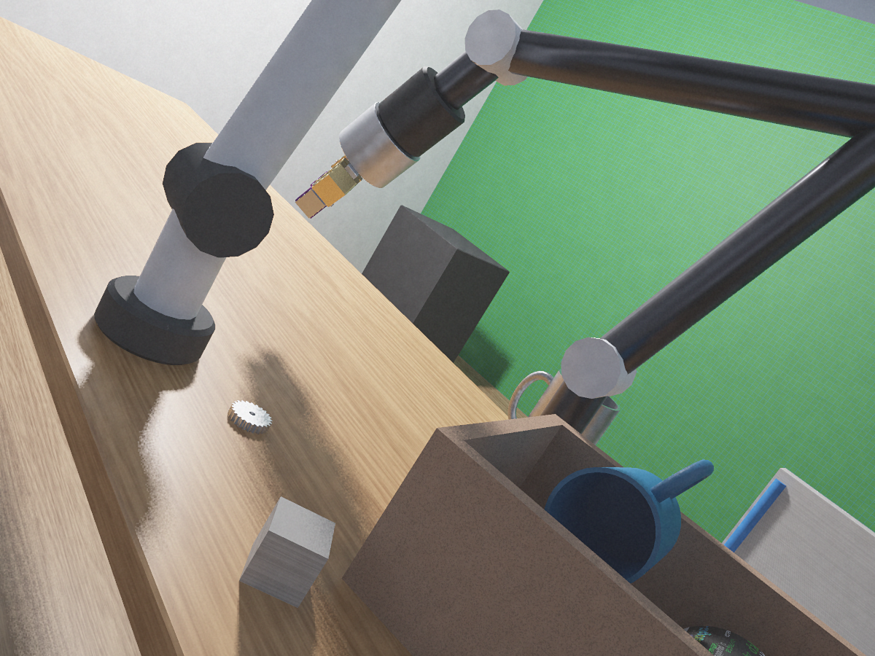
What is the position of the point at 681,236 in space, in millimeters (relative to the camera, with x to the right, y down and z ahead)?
(1247, -468, 3714)

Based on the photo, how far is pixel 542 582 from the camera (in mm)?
397

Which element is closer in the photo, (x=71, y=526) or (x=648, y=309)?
(x=648, y=309)

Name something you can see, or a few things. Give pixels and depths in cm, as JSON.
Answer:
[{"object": "gear", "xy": [249, 417], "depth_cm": 56.7}]

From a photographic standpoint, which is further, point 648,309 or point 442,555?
point 648,309

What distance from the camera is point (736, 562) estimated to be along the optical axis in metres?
0.520

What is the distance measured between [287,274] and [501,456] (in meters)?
0.558

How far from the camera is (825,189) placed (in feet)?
1.830

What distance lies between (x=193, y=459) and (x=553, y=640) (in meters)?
0.261

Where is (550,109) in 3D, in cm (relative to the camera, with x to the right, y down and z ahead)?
(67.6, -130.2, 433.2)

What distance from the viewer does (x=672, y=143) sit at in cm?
382.3

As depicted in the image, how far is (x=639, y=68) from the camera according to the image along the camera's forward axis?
0.630 m

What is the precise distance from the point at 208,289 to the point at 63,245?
189 mm

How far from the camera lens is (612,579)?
0.379 m

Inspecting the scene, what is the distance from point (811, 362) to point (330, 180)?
3.092m

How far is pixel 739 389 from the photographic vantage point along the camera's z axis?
11.235 feet

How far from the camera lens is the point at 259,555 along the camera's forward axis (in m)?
0.406

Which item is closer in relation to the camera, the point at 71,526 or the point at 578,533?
the point at 578,533
